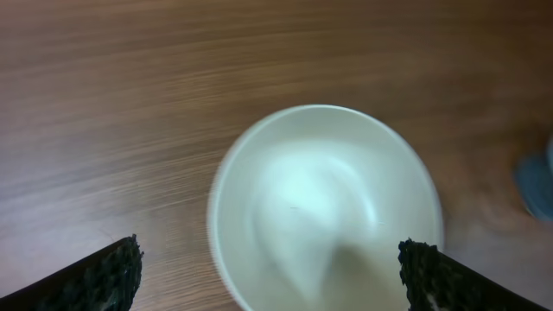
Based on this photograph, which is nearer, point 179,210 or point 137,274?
point 137,274

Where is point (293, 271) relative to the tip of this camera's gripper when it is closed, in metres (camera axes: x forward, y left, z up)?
(0.162, -0.016, -0.072)

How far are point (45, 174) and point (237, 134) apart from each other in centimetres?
19.5

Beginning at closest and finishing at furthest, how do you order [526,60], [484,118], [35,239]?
1. [35,239]
2. [484,118]
3. [526,60]

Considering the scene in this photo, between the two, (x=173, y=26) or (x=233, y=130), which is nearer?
(x=233, y=130)

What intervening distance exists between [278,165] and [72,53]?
0.877ft

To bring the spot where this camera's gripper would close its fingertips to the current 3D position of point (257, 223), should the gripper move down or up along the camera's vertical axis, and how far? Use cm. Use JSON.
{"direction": "down", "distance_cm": 2.6}

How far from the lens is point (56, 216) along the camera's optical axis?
26.9cm

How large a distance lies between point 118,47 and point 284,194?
0.830ft

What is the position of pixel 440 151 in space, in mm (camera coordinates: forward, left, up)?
(338, -198, 6)

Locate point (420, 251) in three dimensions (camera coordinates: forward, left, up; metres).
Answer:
(0.090, -0.047, -0.031)

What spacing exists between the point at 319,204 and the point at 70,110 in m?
0.279

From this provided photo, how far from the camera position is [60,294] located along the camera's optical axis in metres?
0.061

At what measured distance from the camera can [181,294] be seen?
0.872ft

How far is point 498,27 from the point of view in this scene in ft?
1.309

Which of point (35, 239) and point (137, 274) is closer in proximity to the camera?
point (137, 274)

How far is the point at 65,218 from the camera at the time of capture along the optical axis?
0.884 ft

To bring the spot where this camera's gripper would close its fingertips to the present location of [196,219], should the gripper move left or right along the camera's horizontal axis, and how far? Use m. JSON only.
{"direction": "left", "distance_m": 0.080}

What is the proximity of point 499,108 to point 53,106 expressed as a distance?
535mm

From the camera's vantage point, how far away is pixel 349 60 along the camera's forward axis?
0.353 m

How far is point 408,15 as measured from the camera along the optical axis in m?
0.383

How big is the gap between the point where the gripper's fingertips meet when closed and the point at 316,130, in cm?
14.8

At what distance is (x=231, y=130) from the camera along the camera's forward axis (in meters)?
0.312

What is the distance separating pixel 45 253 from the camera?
0.854 ft

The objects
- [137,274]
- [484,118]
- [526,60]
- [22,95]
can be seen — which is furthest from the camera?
[526,60]

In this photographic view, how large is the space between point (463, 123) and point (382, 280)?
0.236 metres

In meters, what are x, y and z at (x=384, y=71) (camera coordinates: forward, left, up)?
(0.356, -0.138, 0.109)
